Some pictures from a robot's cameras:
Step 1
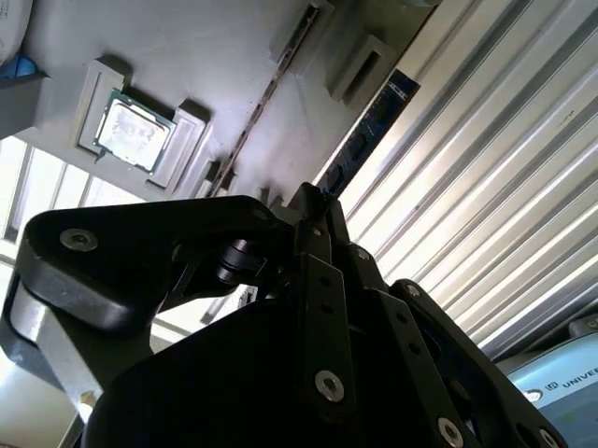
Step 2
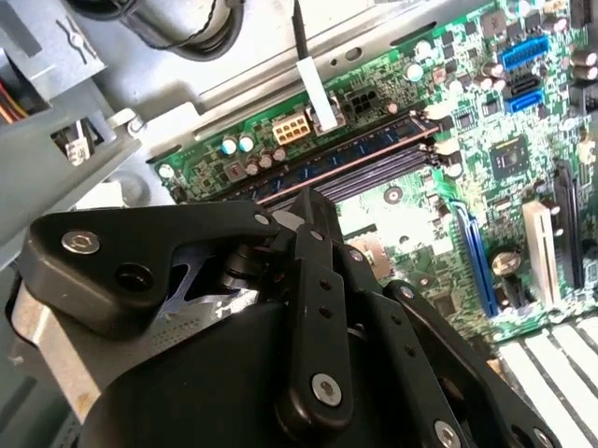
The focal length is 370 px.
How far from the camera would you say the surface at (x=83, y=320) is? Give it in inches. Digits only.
2.6
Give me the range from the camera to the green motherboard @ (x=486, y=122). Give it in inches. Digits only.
8.4
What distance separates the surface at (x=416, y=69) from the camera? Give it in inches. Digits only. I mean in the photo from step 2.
7.4
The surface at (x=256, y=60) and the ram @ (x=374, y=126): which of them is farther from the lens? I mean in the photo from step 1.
surface at (x=256, y=60)
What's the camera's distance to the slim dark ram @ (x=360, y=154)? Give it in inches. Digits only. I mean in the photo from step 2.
7.3
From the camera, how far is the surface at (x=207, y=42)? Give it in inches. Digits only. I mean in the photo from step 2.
7.7
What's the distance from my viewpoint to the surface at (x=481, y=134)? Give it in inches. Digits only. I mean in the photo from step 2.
8.5
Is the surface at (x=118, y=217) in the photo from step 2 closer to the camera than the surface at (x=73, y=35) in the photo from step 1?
yes
